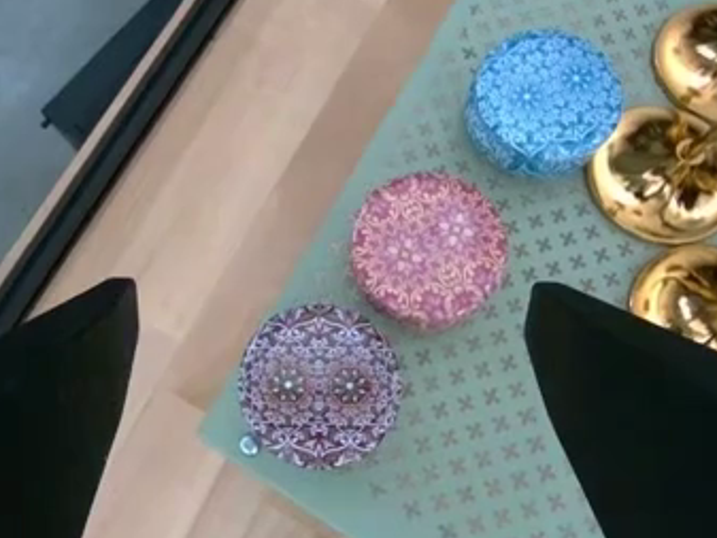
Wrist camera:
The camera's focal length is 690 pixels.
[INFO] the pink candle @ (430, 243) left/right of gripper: right
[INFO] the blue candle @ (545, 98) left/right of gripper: right
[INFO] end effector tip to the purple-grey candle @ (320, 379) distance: 0.16 m
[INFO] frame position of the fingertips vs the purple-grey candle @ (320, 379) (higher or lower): higher
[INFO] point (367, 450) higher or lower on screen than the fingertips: lower
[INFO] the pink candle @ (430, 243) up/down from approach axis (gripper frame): down by 0.06 m
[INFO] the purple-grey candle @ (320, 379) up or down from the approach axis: down
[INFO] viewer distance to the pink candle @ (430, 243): 0.28 m
